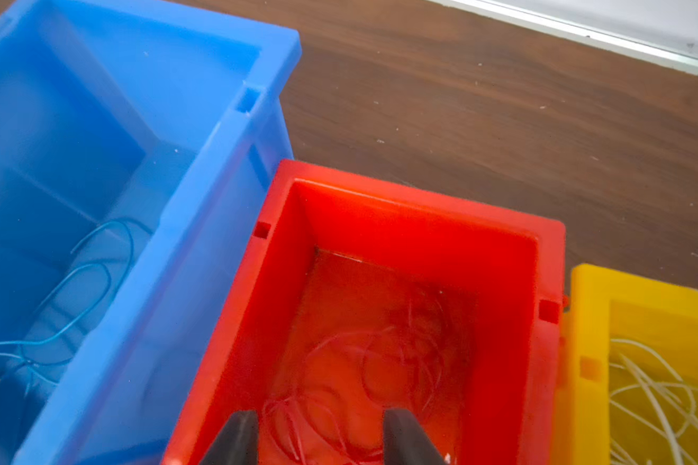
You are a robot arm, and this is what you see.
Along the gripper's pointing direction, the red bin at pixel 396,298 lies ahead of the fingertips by 11.0cm.
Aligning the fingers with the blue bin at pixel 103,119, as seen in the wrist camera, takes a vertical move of 4.3cm up.
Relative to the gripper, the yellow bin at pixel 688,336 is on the right.
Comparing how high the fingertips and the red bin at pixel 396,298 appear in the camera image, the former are lower.
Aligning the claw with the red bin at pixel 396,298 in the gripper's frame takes 5.3cm to the right and 4.1cm down.
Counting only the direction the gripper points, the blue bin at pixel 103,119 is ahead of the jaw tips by 17.7cm.
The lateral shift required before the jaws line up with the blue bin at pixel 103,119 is 13.5cm to the left.
